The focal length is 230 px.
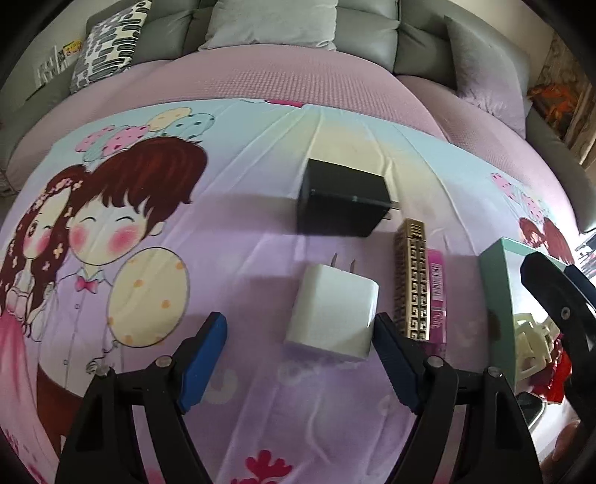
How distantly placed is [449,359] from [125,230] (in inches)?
9.63

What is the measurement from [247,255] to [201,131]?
153mm

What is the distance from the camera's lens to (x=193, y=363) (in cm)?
6.8

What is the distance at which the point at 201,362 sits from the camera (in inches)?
2.91

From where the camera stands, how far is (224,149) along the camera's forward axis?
0.586ft

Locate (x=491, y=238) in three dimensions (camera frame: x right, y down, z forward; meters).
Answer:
(0.193, -0.018, 0.166)

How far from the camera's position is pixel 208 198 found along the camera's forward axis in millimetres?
152

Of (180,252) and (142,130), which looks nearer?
(180,252)

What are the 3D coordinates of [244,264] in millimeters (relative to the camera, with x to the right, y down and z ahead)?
(-31, 5, 134)

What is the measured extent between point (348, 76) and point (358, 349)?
18.42 inches

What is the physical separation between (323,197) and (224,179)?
86 mm

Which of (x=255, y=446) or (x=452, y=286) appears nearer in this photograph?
(x=255, y=446)

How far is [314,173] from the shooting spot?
12.0 cm

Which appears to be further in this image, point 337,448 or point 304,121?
point 304,121

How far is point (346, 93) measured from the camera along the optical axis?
29.6 centimetres

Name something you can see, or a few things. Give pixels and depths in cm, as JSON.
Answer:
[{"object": "pink lighter", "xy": [437, 293], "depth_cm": 12.9}, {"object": "black charger", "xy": [343, 198], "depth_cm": 11.9}, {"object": "cartoon-print sheet", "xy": [238, 245], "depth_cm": 13.9}, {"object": "gold patterned lighter", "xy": [411, 277], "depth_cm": 12.3}, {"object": "white charger", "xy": [333, 311], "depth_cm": 10.6}]

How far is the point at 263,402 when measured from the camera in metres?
0.10

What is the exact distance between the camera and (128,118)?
21.6 centimetres
